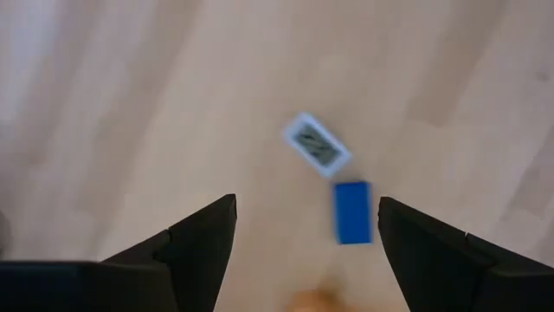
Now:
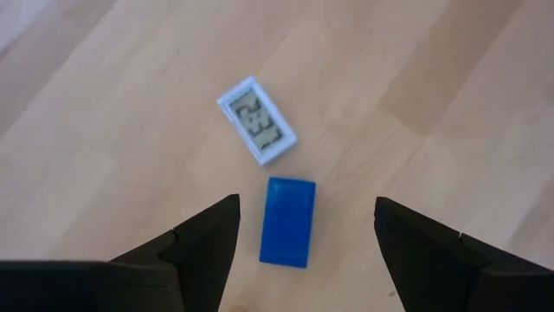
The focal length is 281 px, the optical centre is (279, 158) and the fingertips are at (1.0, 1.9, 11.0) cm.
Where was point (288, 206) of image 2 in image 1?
[351, 202]
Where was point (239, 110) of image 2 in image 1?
[302, 139]
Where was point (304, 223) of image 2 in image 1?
[366, 213]
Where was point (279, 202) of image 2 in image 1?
[343, 200]
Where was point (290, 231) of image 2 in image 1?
[357, 221]
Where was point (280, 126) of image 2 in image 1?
[336, 147]
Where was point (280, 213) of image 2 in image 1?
[346, 208]
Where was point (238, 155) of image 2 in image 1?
[306, 171]
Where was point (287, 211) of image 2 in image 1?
[351, 205]
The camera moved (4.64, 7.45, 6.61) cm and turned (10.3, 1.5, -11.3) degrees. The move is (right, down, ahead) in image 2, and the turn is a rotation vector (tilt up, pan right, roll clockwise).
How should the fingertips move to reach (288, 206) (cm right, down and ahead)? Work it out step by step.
Same point in image 1: (351, 202)
Lens distortion: small
With the camera's turn undone = (351, 202) rotated by (-10.3, -1.5, 11.3) degrees = (331, 269)
Disparity in y = 269 − 206 = 63 px
Pixels from centre = 269 − 158 = 111 px
Depth = (focal length × move down − pixels from centre × move ahead) / disparity = (281 × 7.45 − 111 × 6.61) / 63 = (2093.45 − 733.71) / 63 = 1359.74 / 63 = 21.6 cm
Right of the camera = (x − centre x) × depth / focal length = (288 − 279) × 21.6 / 281 = 0.7 cm
Down from the camera = (y − centre y) × depth / focal length = (206 − 158) × 21.6 / 281 = 3.7 cm
From the fingertips = (right, down, depth) − fingertips = (0.7, 3.7, 21.6) − (1.0, 1.9, 11.0) = (-0.3, 1.8, 10.6) cm
Would closing now pinch that exact spot? no
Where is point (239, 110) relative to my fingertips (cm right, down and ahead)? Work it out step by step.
Same point in image 1: (302, 139)
Lens distortion: small
With the camera's turn undone = (302, 139) rotated by (-10.3, -1.5, 11.3) degrees = (293, 194)
Disparity in y = 194 − 110 = 84 px
Pixels from centre = 194 − 158 = 36 px
Depth = (focal length × move down − pixels from centre × move ahead) / disparity = (281 × 7.45 − 36 × 6.61) / 84 = (2093.45 − 237.96) / 84 = 1855.49 / 84 = 22.1 cm
Right of the camera = (x − centre x) × depth / focal length = (239 − 279) × 22.1 / 281 = -3.1 cm
Down from the camera = (y − centre y) × depth / focal length = (110 − 158) × 22.1 / 281 = -3.8 cm
From the fingertips = (right, down, depth) − fingertips = (-3.1, -3.8, 22.1) − (1.0, 1.9, 11.0) = (-4.1, -5.7, 11.1) cm
Would closing now pinch that exact spot? no
